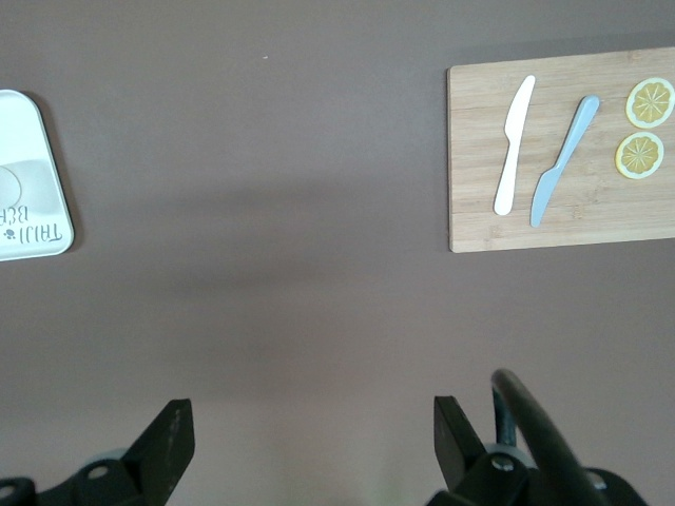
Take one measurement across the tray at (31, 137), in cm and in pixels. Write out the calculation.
Real size ≈ 20.6 cm
Edges: (36, 106), (36, 256)
Size in pixels = 256 − 106 = 150 px
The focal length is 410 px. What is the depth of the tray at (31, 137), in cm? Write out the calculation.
Distance = focal length × real size / size in pixels = 410 × 20.6 / 150 = 56.3 cm
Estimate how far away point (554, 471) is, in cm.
8.9
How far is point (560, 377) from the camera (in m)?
0.61
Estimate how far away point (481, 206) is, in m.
0.54
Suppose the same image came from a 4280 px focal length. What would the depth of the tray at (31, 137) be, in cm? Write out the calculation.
Distance = focal length × real size / size in pixels = 4280 × 20.6 / 150 = 587.8 cm
